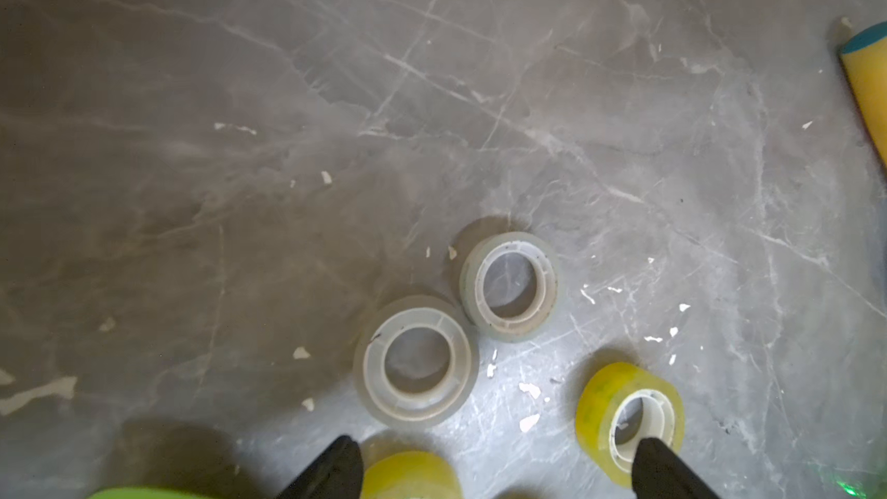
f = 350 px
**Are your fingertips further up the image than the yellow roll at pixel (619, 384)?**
Nope.

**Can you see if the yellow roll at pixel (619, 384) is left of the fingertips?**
Nope.

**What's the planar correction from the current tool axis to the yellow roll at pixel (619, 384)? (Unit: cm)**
To line the gripper up with the yellow roll at pixel (619, 384) in its own frame, it should move 5.7 cm right and 2.7 cm down.

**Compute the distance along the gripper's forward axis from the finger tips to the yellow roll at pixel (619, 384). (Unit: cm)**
The approach depth from the fingertips to the yellow roll at pixel (619, 384) is about 5.2 cm.

